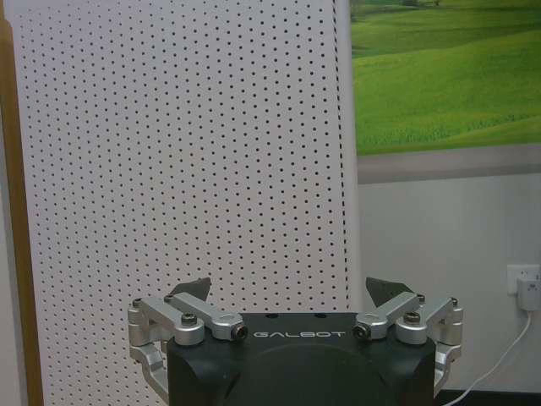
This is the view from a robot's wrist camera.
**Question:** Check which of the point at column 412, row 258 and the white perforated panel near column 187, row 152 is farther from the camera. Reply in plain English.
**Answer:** Ranking the point at column 412, row 258 and the white perforated panel near column 187, row 152 by depth, the farther comes out as the point at column 412, row 258.

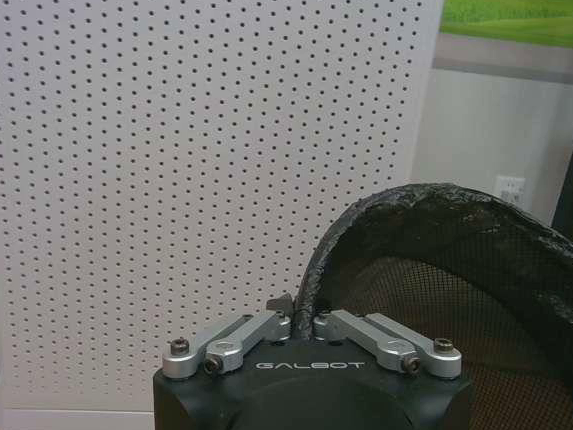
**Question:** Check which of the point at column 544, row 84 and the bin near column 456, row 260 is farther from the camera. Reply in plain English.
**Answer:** Ranking the point at column 544, row 84 and the bin near column 456, row 260 by depth, the farther comes out as the point at column 544, row 84.

